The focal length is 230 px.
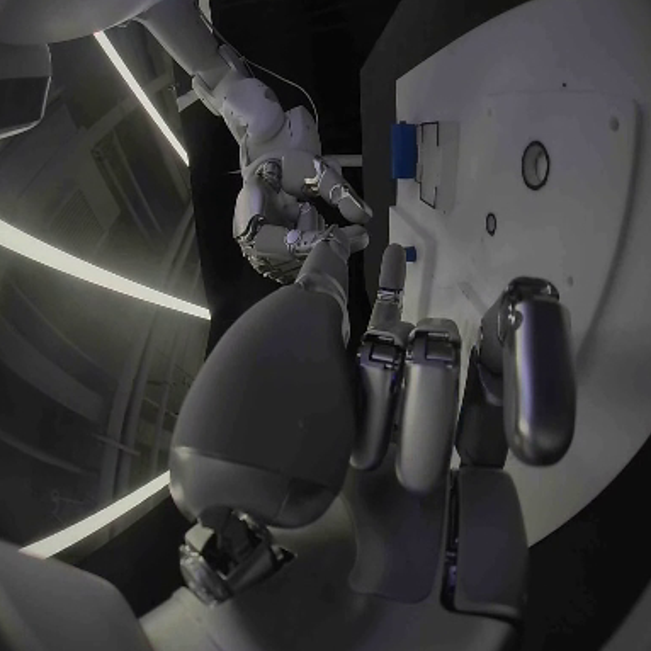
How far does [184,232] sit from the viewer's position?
79.86 inches

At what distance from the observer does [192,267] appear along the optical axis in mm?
2262

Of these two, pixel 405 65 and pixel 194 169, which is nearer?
pixel 405 65

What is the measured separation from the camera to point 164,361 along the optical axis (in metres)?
2.008

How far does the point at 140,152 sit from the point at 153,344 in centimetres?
142.4

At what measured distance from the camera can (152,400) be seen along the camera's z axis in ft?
6.011

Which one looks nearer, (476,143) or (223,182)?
(476,143)

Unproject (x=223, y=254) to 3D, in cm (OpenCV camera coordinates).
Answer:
(-60.4, -32.9, 124.3)

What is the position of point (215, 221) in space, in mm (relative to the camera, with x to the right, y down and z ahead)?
(-645, -470, 1177)

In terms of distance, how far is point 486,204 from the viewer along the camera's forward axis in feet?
0.414

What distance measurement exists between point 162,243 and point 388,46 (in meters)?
2.328

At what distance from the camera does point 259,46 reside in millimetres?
763

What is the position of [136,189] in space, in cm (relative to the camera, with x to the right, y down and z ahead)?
(-165.2, -89.9, 143.4)

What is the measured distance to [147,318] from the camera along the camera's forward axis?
1.727m

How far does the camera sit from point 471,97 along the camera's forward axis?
0.387 feet

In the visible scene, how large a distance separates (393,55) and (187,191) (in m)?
2.648

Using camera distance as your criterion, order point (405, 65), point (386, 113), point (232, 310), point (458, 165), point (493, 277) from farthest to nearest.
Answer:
1. point (232, 310)
2. point (386, 113)
3. point (405, 65)
4. point (458, 165)
5. point (493, 277)

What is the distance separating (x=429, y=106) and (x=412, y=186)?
0.320 ft

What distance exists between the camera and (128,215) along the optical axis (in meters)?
1.408

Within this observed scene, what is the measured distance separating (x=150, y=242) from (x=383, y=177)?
2180 mm

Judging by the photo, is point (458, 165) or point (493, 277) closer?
point (493, 277)

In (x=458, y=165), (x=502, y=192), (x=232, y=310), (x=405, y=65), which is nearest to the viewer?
(x=502, y=192)

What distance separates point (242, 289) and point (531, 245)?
54.08 inches
